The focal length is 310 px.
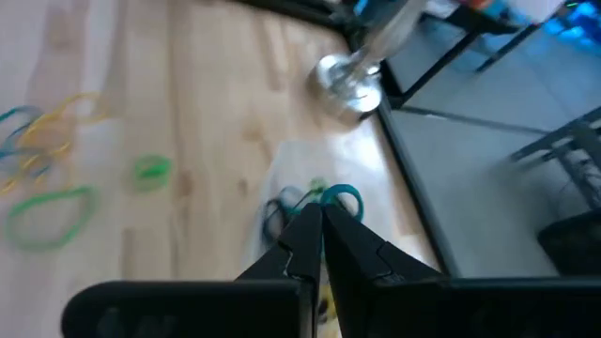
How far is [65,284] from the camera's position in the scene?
0.819 feet

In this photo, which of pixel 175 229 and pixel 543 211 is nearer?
pixel 175 229

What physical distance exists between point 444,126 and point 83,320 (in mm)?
2714

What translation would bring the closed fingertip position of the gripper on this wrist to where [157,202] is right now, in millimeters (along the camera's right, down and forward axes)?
(-157, 18, 206)

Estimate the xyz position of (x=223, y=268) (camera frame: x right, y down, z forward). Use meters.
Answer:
(-0.077, 0.103, 0.313)

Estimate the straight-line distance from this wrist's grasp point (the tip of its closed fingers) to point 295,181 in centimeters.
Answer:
30.0

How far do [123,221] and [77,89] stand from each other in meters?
0.163

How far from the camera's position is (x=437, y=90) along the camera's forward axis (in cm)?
268.7

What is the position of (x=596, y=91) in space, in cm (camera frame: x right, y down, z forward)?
(450.8, -114.3, 458.7)

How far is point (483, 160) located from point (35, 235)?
9.119ft

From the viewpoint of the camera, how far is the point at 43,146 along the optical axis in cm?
29.2

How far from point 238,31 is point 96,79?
0.246m

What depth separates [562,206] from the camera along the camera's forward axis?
2.618 m

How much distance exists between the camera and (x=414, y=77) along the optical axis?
8.107ft

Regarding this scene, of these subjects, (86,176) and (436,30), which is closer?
(86,176)

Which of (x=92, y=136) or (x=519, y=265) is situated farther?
(x=519, y=265)

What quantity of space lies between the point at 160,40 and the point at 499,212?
95.95 inches

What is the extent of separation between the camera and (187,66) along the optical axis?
1.395 feet

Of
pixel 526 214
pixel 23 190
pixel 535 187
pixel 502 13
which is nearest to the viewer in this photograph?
pixel 23 190

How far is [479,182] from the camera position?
2260 mm

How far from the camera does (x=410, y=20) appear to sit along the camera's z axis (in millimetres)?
417

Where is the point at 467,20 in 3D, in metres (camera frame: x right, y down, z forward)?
(0.744, -0.649, 1.338)

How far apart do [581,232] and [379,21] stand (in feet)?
8.242

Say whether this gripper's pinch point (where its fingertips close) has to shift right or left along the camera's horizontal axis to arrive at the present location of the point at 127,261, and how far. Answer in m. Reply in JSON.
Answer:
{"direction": "left", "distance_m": 0.167}

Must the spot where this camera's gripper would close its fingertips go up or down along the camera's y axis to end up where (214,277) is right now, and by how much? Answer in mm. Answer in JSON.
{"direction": "down", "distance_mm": 91}

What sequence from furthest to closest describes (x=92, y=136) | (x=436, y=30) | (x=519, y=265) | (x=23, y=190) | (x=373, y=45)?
(x=436, y=30) → (x=519, y=265) → (x=373, y=45) → (x=92, y=136) → (x=23, y=190)

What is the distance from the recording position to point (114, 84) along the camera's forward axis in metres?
0.361
